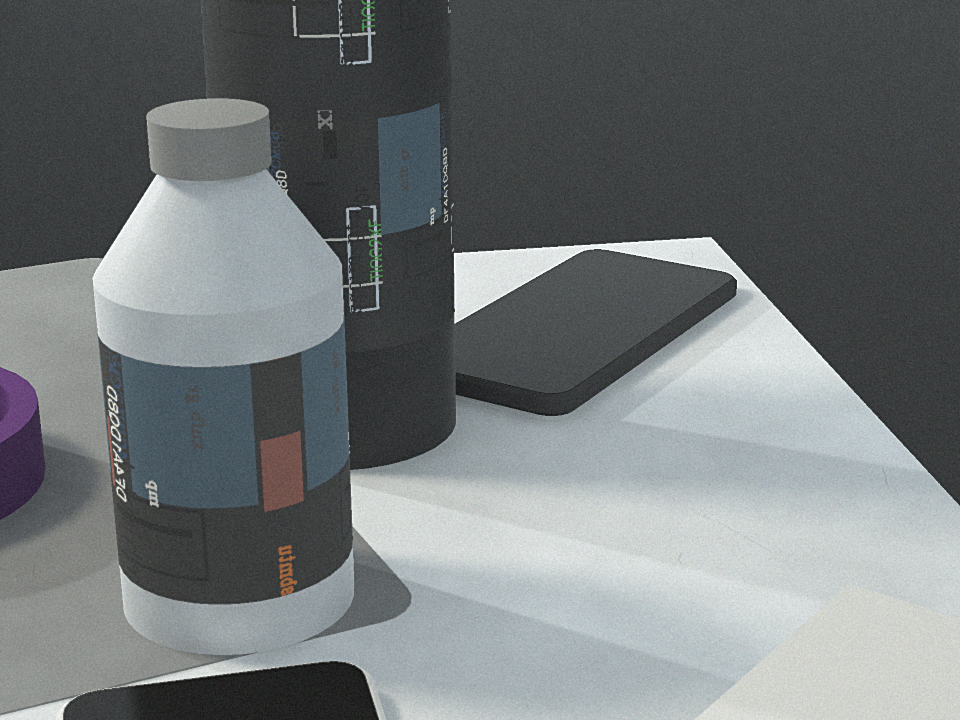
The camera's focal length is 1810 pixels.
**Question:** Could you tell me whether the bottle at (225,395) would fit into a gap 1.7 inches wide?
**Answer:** no

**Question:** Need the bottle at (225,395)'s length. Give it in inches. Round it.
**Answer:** 6

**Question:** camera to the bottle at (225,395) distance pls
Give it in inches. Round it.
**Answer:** 17

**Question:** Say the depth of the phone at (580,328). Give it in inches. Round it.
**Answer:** 26

